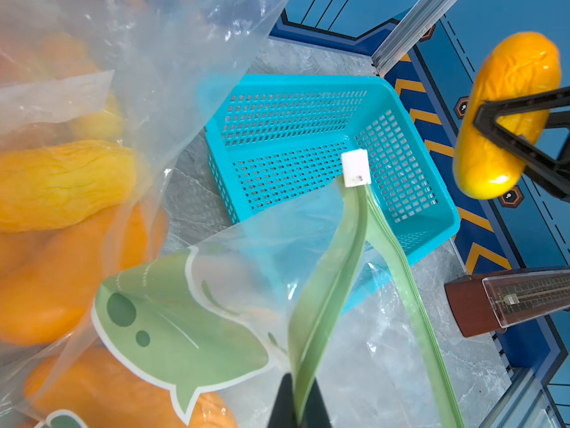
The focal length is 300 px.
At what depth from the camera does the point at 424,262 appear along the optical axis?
21.41 inches

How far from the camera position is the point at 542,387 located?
58.0 cm

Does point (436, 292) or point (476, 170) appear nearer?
point (476, 170)

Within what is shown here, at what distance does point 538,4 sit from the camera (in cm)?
50.5

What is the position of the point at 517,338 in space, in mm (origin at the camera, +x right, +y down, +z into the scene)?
(492, 246, 603)

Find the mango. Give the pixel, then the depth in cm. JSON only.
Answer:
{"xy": [517, 70], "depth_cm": 21.0}

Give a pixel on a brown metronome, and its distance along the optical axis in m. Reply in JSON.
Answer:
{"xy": [522, 296], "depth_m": 0.460}

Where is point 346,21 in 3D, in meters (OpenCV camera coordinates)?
(0.131, -0.376, 0.627)

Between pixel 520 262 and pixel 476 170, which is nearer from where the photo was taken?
pixel 476 170

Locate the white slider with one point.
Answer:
(356, 168)

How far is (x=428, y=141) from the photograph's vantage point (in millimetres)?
706

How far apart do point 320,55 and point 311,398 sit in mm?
643

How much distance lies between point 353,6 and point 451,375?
0.660 metres

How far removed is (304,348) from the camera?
90 millimetres

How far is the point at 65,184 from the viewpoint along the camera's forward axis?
217 mm

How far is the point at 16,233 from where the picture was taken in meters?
0.219

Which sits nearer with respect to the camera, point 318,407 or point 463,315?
point 318,407

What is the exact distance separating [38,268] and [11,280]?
1.5 centimetres

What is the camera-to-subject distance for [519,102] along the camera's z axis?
0.672 feet

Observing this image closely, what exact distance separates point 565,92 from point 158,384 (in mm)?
308
